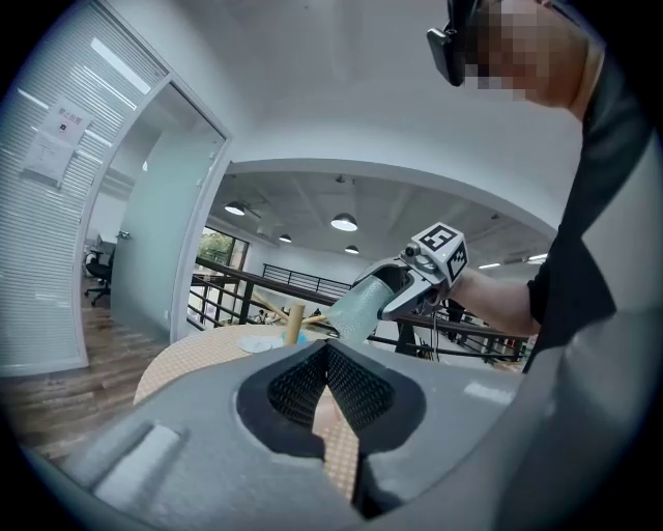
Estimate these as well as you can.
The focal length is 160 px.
* **range delta the spot at pixel <385, 174> minus the spot at pixel <462, 273>:** 3 ft.
* **the spot at pixel <354, 330> distance from the spot at pixel <269, 202>:** 19 ft.
* **the spot at pixel <303, 196> depth from viewpoint:** 14 ft.
* **direct distance the spot at pixel <385, 174>–the spot at pixel <303, 196>:** 12 ft.
* **farther item, the spot at pixel <269, 202> vs the spot at pixel <354, 330>:** The spot at pixel <269, 202>.
* **the spot at pixel <250, 176> depth estimate:** 13 ft.
* **the spot at pixel <384, 251> depth value:** 21 ft.
* **point-to-point distance the spot at pixel <250, 176>–the spot at pixel <384, 251>:** 18 ft.
